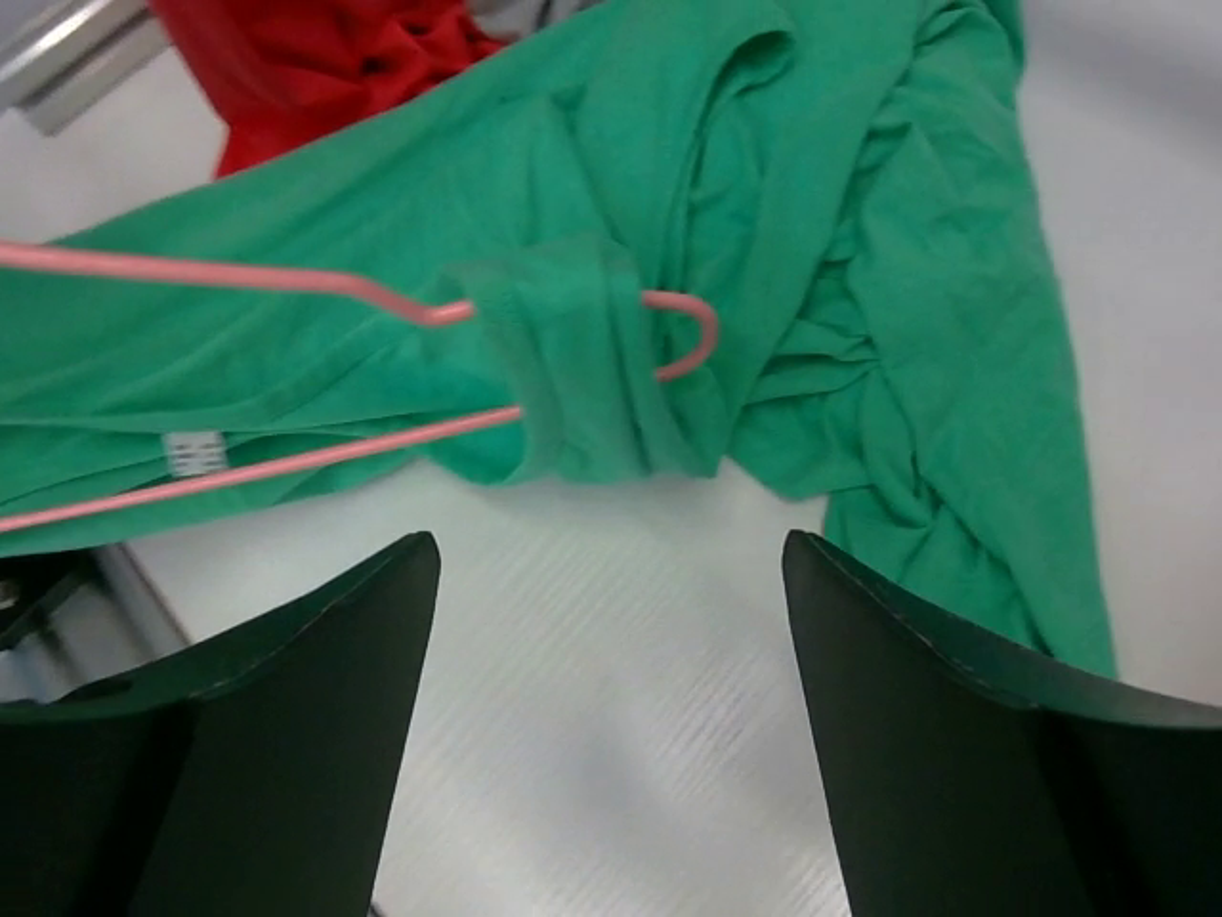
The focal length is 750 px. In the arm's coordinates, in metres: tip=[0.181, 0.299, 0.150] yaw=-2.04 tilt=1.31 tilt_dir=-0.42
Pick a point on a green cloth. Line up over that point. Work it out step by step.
Green cloth: at (804, 163)
Where the gripper would land: (684, 669)
Gap right in the image ≈ 0.059 m
Gap up in the image ≈ 0.163 m
Image right, in the arm's axes = (cos(yaw), sin(yaw)) = (cos(-2.04), sin(-2.04)) = (-0.452, -0.892)
Image up, in the arm's axes = (-sin(yaw), cos(yaw)) = (0.892, -0.452)
Move = gap right × image right + gap up × image up = 0.059 × (-0.452, -0.892) + 0.163 × (0.892, -0.452) = (0.119, -0.126) m
Target = tip + move = (0.181, 0.299) + (0.119, -0.126) = (0.300, 0.173) m
Length of the move = √(0.119² + (-0.126)²) = 0.173 m
Lined up already (within 0.02 m)? 0.173 ≥ 0.02, so no
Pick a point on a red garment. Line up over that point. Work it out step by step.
Red garment: at (291, 71)
Where the gripper would land: (684, 669)
Gap right in the image ≈ -0.153 m
Gap up in the image ≈ 0.247 m
Image right, in the arm's axes = (cos(yaw), sin(yaw)) = (cos(-2.04), sin(-2.04)) = (-0.452, -0.892)
Image up, in the arm's axes = (-sin(yaw), cos(yaw)) = (0.892, -0.452)
Move = gap right × image right + gap up × image up = -0.153 × (-0.452, -0.892) + 0.247 × (0.892, -0.452) = (0.289, 0.025) m
Target = tip + move = (0.181, 0.299) + (0.289, 0.025) = (0.470, 0.324) m
Length of the move = √(0.289² + 0.025²) = 0.290 m
Lined up already (within 0.02 m)? 0.290 ≥ 0.02, so no
